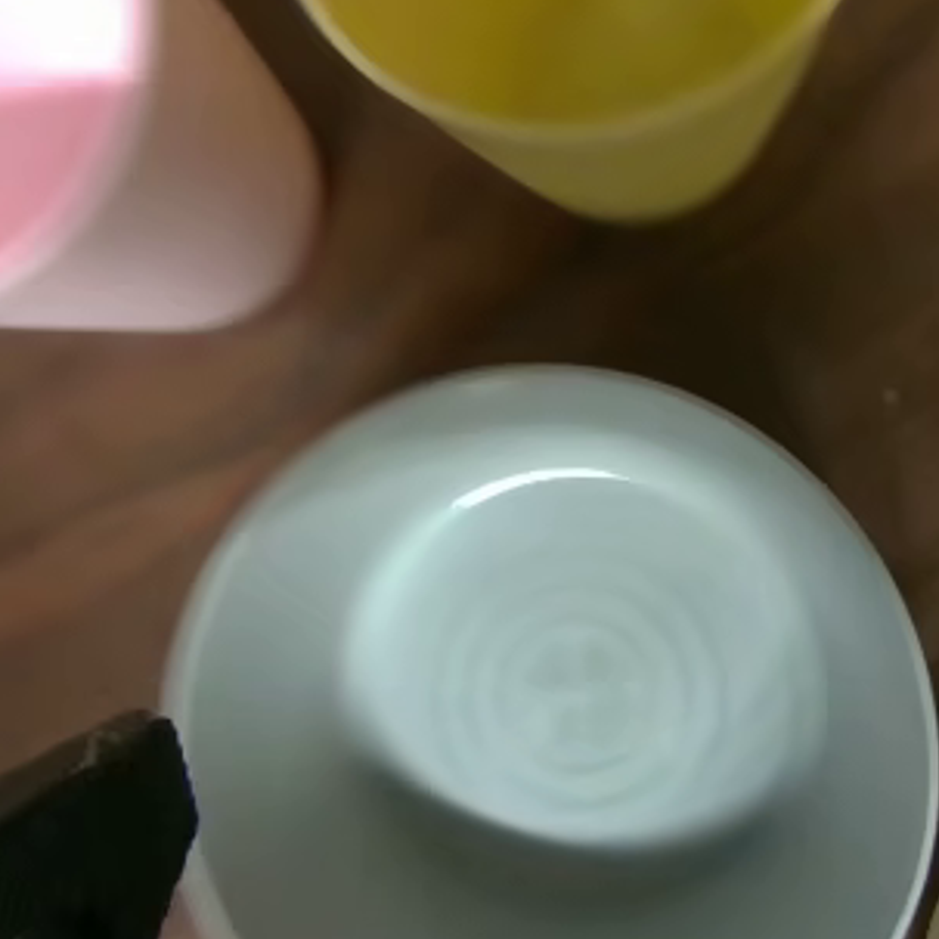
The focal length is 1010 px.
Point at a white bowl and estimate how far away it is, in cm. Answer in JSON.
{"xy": [550, 695], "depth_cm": 20.2}
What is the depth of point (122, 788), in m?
0.085
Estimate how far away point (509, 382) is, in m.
0.158
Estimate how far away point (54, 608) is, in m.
0.213
